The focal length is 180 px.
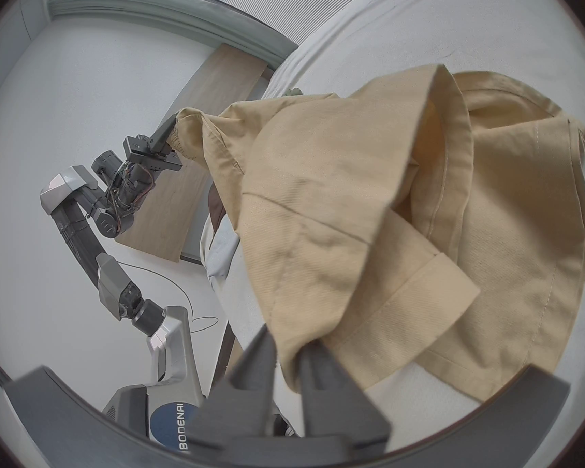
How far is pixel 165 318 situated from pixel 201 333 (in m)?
0.86

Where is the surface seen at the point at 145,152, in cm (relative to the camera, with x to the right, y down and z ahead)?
(-23.4, -12.8, 21.1)

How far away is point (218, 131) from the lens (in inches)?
7.39

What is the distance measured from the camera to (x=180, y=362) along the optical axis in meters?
0.24

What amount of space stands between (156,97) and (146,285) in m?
1.15

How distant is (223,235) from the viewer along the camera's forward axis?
47.0 centimetres

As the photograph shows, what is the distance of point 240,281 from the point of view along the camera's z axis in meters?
0.35

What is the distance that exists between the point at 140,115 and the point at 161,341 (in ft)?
3.85

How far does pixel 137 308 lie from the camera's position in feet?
1.06

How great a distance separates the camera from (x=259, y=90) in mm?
1051

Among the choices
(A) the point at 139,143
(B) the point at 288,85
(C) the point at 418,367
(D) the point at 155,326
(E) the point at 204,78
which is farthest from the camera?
(E) the point at 204,78

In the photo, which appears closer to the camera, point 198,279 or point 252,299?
point 252,299

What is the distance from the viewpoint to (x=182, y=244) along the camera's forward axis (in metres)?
0.85

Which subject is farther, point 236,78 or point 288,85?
point 236,78

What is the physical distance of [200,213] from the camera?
905 millimetres

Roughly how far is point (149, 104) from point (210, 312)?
4.524ft

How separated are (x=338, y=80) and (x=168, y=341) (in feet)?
2.17

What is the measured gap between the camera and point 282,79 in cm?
67.0

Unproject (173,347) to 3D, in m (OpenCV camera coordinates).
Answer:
(-0.247, 0.240, 0.286)

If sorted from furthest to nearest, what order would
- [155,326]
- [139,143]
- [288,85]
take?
1. [288,85]
2. [155,326]
3. [139,143]

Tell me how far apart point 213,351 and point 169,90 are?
178.3cm

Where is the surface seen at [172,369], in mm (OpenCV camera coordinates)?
(-213, 246, 228)
